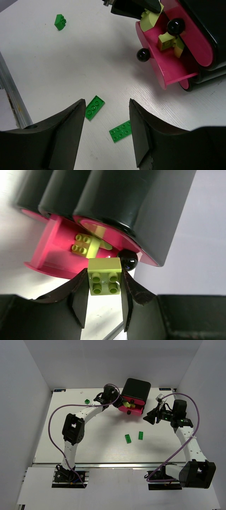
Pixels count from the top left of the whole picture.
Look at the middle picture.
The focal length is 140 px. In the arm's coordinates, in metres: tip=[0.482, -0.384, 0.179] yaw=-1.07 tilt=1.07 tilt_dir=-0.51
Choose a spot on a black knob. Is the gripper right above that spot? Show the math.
Black knob: pixel (127, 263)
Spot straight below the gripper: (59, 256)
Error right in the picture ≈ 0.040 m
Error up in the picture ≈ -0.005 m
Picture right, in the arm's axes = (cos(yaw), sin(yaw)) = (cos(-1.07), sin(-1.07)) = (0.480, -0.877)
Picture up, in the arm's axes = (-sin(yaw), cos(yaw)) = (0.877, 0.480)
Move = error right × picture right + error up × picture up = 0.040 × (0.480, -0.877) + (-0.005) × (0.877, 0.480) = (0.015, -0.037) m
Goal = tip + move = (0.482, -0.384) + (0.015, -0.037) = (0.497, -0.421) m
Length of the move = √(0.015² + (-0.037)²) = 0.040 m
Lined up (within 0.02 m)? 0.040 ≥ 0.02, so no
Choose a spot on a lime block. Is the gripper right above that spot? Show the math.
Lime block: pixel (104, 267)
Spot straight below the gripper: (59, 256)
Error right in the picture ≈ -0.010 m, after correcting for the viewing angle (in raw pixels, the point is right of the landing spot)
Error up in the picture ≈ 0.011 m, after correcting for the viewing angle (in raw pixels, the point is below the landing spot)
Picture right, in the arm's axes = (cos(yaw), sin(yaw)) = (cos(-1.07), sin(-1.07)) = (0.480, -0.877)
Picture up, in the arm's axes = (-sin(yaw), cos(yaw)) = (0.877, 0.480)
Move = error right × picture right + error up × picture up = -0.010 × (0.480, -0.877) + 0.011 × (0.877, 0.480) = (0.005, 0.014) m
Goal = tip + move = (0.482, -0.384) + (0.005, 0.014) = (0.487, -0.370) m
Length of the move = √(0.005² + 0.014²) = 0.015 m
Lined up (within 0.02 m)? 0.015 < 0.02, so yes
